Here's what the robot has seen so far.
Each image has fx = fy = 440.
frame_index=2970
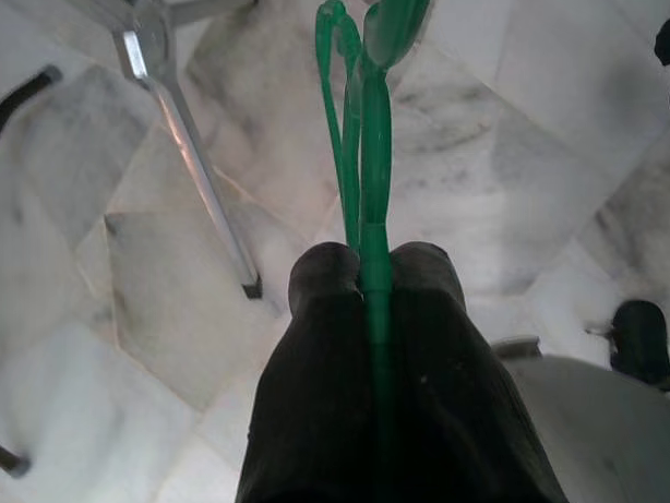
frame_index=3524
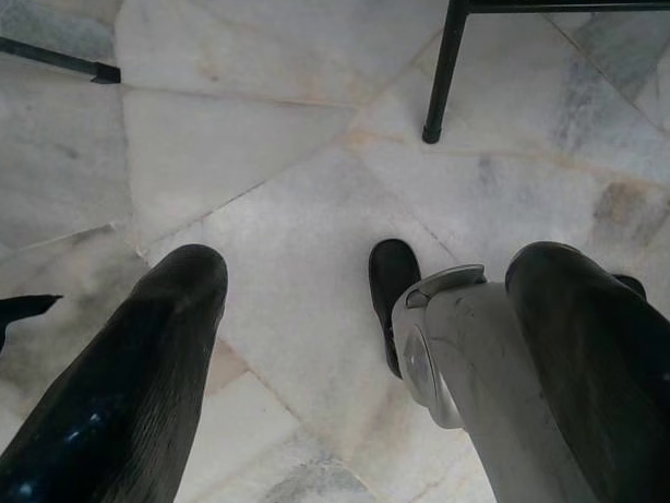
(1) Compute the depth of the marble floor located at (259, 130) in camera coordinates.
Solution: 0.609m
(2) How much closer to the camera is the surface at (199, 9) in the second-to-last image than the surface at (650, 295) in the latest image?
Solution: 0.086m
